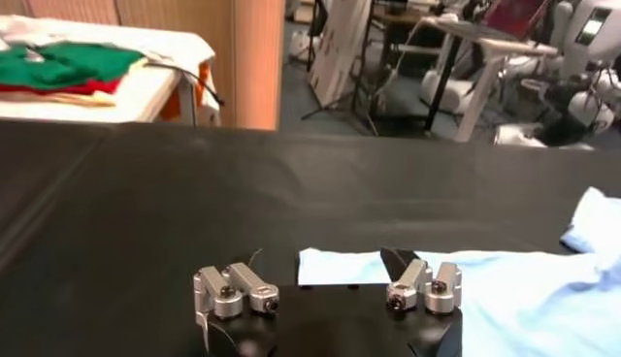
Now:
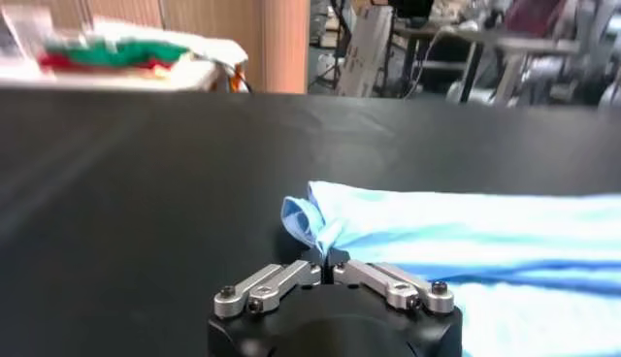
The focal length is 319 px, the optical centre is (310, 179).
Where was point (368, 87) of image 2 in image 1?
[343, 74]
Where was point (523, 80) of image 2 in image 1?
[499, 77]
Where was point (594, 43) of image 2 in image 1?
[570, 42]
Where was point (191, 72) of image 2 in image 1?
[144, 89]
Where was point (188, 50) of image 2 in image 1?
[140, 57]
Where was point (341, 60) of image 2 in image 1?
[316, 40]
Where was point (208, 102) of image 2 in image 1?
[163, 142]
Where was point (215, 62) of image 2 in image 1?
[175, 69]
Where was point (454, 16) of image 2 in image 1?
[433, 0]
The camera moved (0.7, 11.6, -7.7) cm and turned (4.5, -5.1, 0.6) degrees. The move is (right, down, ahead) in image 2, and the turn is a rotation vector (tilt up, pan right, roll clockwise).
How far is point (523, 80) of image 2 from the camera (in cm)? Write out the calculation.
Match in image 1: (499, 77)
Lens distortion: small
Corrected for the turn = (499, 77) rotated by (-4.5, 5.1, -0.6) degrees = (534, 97)
Parallax in y = 97 - 80 = 17 px
Pixels from centre = 97 - 179 = -82 px
Depth = (focal length * move down - pixels from centre * move ahead) / parallax = (319 * 11.6 - (-82) * (-7.7)) / 17 = (3700.4 - 631.4) / 17 = 3069 / 17 = 180.5 cm
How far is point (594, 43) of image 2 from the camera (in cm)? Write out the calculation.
Match in image 1: (570, 42)
Lens distortion: small
Corrected for the turn = (570, 42) rotated by (-4.5, 5.1, -0.6) degrees = (610, 58)
Parallax in x = 610 - 594 = 16 px
Pixels from centre = 610 - 310 = 300 px
Depth = (focal length * move right - pixels from centre * move ahead) / parallax = (319 * 0.7 - 300 * (-7.7)) / 16 = (223.3 - (-2310)) / 16 = 2533.3 / 16 = 158.3 cm
